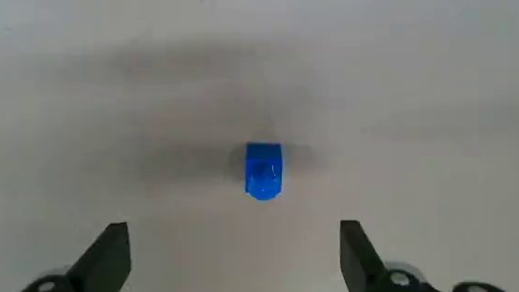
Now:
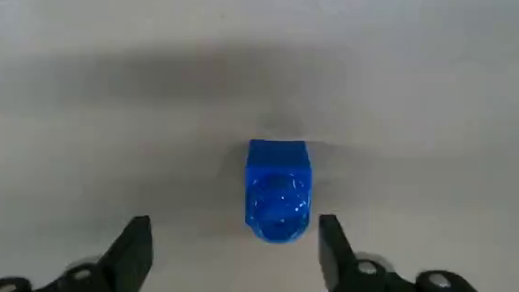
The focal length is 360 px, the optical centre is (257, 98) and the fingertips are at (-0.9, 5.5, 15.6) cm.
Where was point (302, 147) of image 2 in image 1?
[277, 149]
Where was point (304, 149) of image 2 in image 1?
[280, 150]
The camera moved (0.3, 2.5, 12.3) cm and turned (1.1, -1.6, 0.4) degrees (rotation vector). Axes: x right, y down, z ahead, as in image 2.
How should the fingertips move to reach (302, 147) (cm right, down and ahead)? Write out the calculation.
Match in image 1: (277, 149)
Lens distortion: small, but the point shifts too little to triangulate reliably
Depth ≈ 18.8 cm
Right of the camera = (x - centre x) × depth / focal length = (302 - 257) × 18.8 / 360 = 2.4 cm
Down from the camera = (y - centre y) × depth / focal length = (147 - 98) × 18.8 / 360 = 2.6 cm
From the fingertips = (right, down, depth) - fingertips = (2.4, 2.6, 18.8) - (-0.9, 5.5, 15.6) = (3.3, -2.9, 3.2) cm
Is that point where the fingertips would close? no
